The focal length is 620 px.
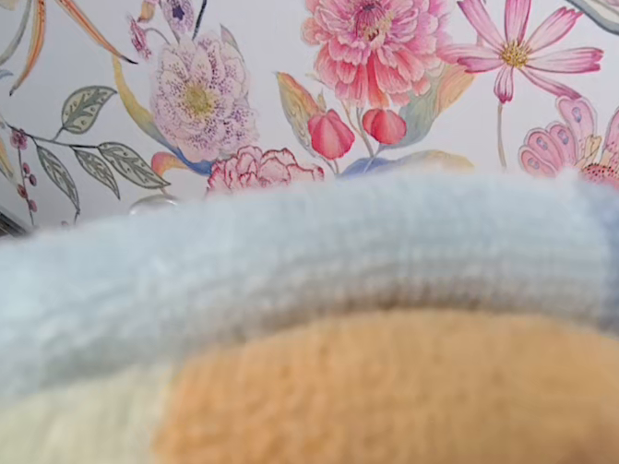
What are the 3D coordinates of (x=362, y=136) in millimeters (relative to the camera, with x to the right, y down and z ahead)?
(48, -72, 542)

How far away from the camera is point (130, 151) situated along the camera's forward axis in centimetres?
67.5

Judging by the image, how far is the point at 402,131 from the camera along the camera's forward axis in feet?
1.71

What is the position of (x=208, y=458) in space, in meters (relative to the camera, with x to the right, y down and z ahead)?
(-0.009, 0.019, 0.055)

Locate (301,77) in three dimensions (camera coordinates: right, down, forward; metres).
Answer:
(-0.002, -0.117, 0.555)

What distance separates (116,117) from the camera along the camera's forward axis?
0.67m

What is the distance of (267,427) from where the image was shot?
5.5 centimetres

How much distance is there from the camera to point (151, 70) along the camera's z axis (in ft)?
2.06

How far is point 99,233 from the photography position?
65mm

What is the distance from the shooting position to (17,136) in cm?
75.1

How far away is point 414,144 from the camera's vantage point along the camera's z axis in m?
0.52

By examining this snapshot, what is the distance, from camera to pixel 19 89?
724mm
